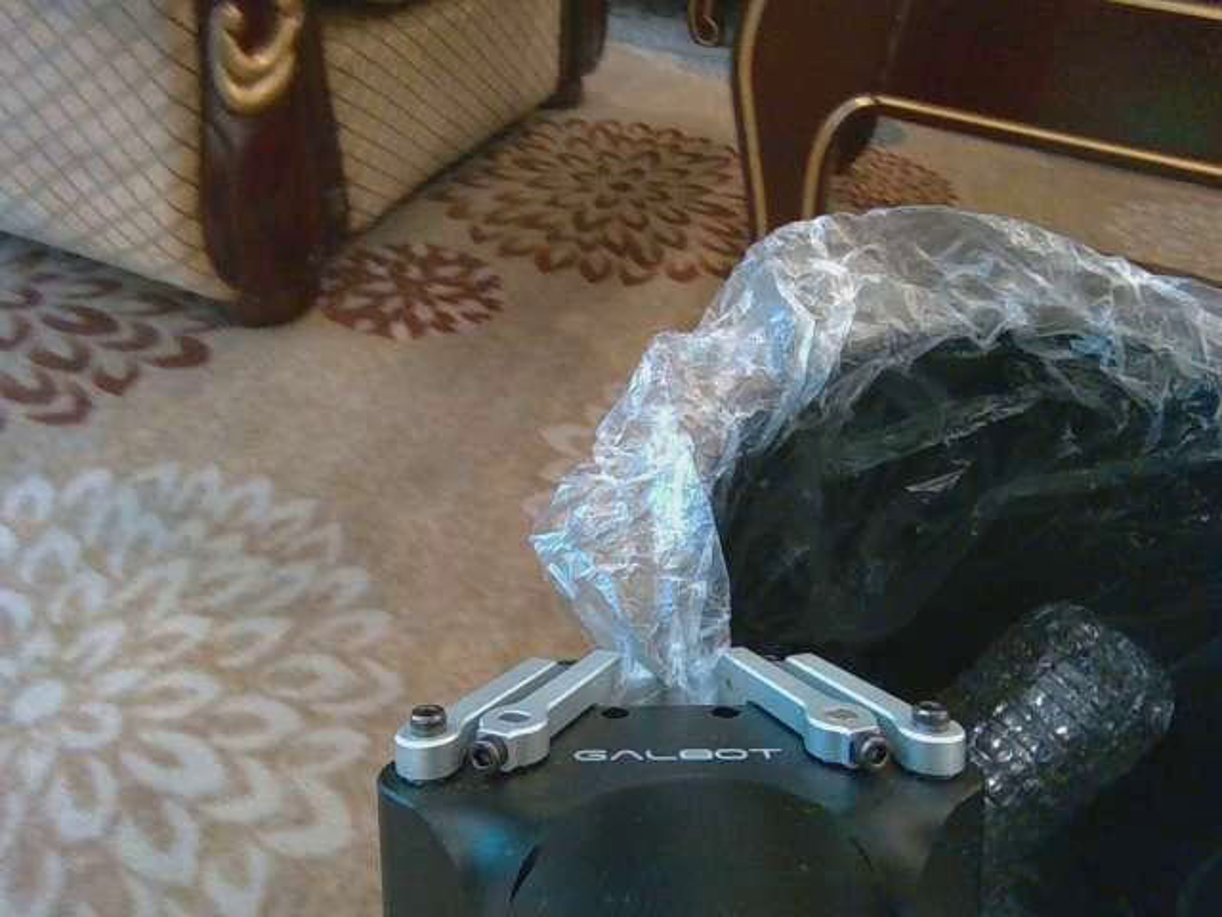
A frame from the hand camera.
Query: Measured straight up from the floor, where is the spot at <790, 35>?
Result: 348 millimeters
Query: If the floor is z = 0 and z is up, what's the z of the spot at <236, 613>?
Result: 0 millimeters
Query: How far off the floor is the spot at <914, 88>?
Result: 331 millimeters
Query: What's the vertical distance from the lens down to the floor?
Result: 493 millimeters
